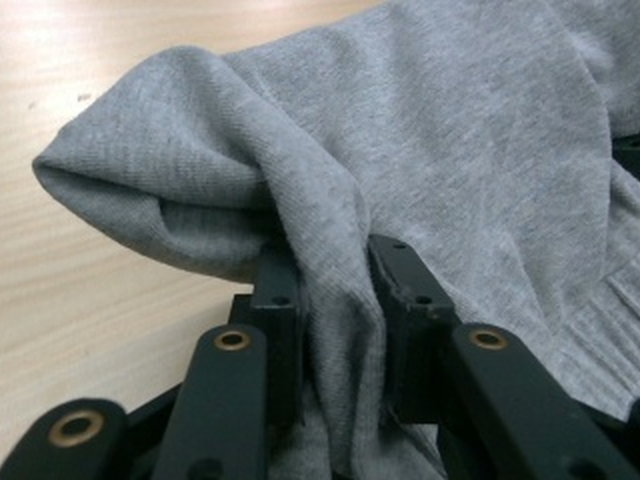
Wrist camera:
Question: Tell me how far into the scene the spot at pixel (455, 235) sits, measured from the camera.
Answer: The depth is 4.6 in.

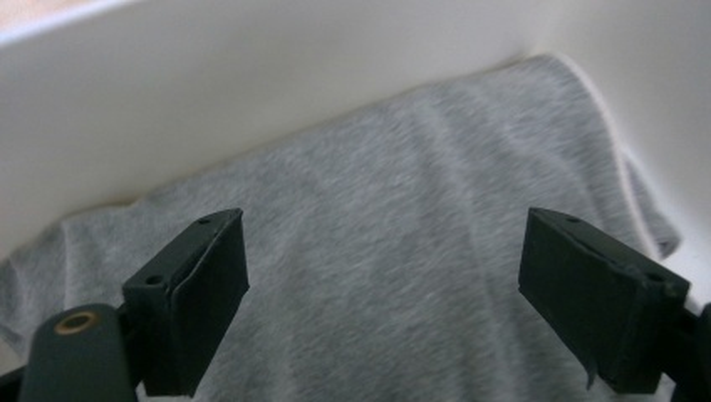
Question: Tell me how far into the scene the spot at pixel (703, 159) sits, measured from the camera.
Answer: The depth is 5.9 in.

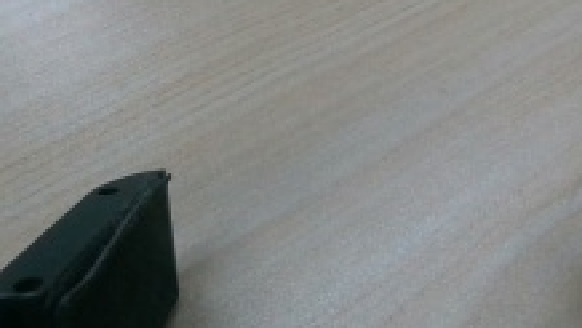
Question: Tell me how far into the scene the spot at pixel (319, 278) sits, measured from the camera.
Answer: The depth is 4.1 in.

